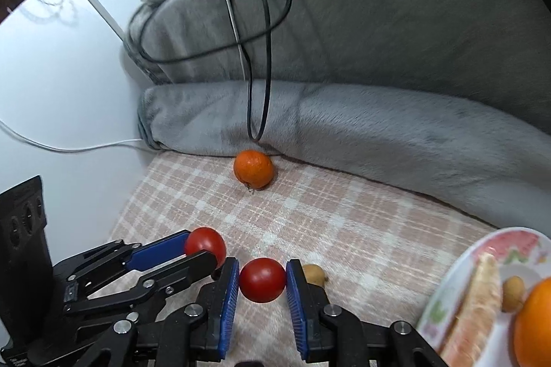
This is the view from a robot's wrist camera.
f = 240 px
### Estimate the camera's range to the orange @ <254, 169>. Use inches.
8.7 inches

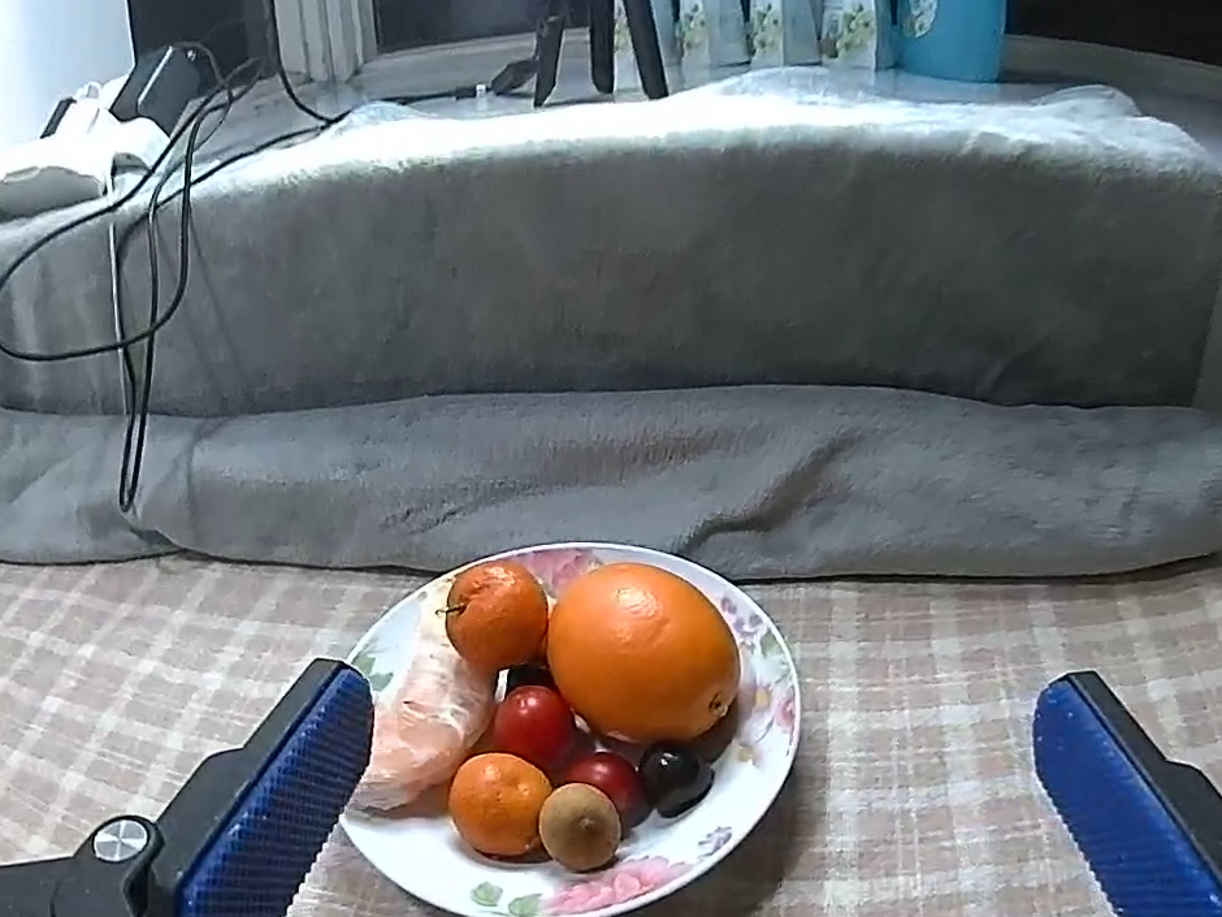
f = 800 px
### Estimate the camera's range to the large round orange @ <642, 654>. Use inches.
10.3 inches

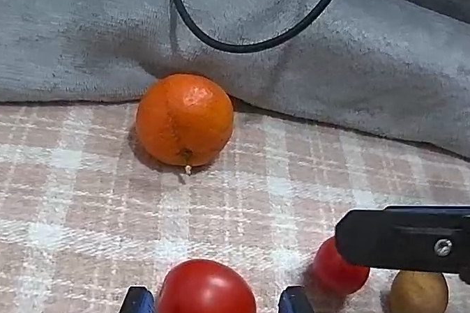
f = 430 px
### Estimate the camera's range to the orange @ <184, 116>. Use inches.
6.5 inches

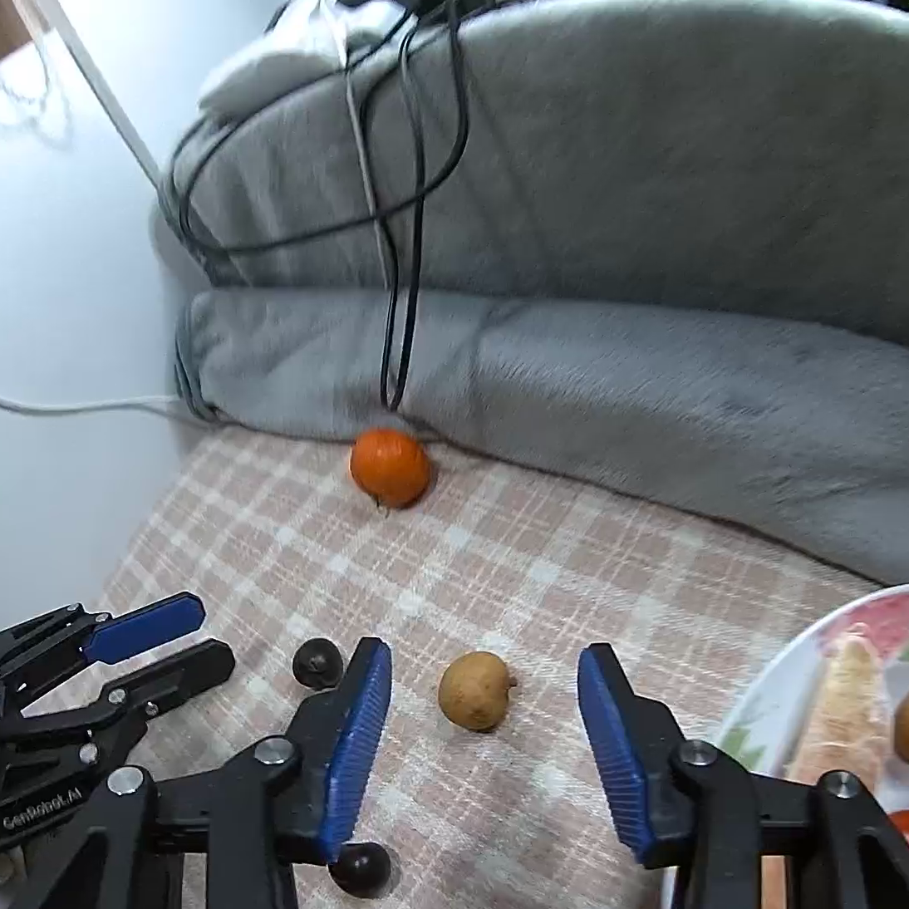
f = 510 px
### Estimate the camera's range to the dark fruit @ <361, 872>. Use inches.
6.0 inches

